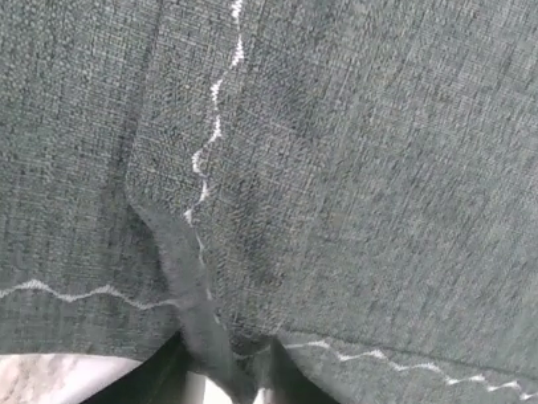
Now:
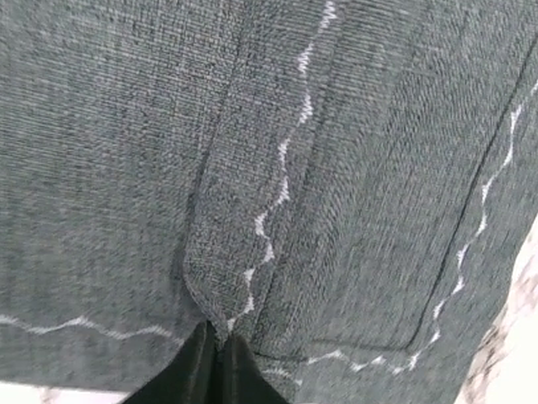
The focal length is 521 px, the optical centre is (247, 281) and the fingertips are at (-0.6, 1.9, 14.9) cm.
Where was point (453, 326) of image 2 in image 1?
out of view
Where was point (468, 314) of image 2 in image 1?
out of view
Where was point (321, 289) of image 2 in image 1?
[507, 323]
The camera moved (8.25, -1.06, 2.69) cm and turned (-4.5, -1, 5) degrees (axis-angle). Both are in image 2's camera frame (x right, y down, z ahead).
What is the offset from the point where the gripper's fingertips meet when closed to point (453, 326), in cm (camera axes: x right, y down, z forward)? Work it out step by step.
Same point in image 1: out of view, so can't triangulate
Estimated depth: about 18.7 cm
Right of the camera = (x - centre x) * depth / focal length = (453 - 247) * 18.7 / 521 = 7.4 cm
Down from the camera = (y - centre y) * depth / focal length = (326 - 281) * 18.7 / 521 = 1.6 cm
From the fingertips = (right, down, depth) - fingertips = (7.4, 1.6, 18.7) - (-0.6, 1.9, 14.9) = (8.0, -0.3, 3.8) cm
Would closing now pinch that exact spot? no
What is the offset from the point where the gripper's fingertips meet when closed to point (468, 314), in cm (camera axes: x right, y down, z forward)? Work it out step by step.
Same point in image 1: out of view, so can't triangulate
Estimated depth: about 18.5 cm
Right of the camera = (x - centre x) * depth / focal length = (468 - 247) * 18.5 / 521 = 7.8 cm
Down from the camera = (y - centre y) * depth / focal length = (314 - 281) * 18.5 / 521 = 1.2 cm
From the fingertips = (right, down, depth) - fingertips = (7.8, 1.2, 18.5) - (-0.6, 1.9, 14.9) = (8.4, -0.7, 3.6) cm
Would closing now pinch that exact spot? no
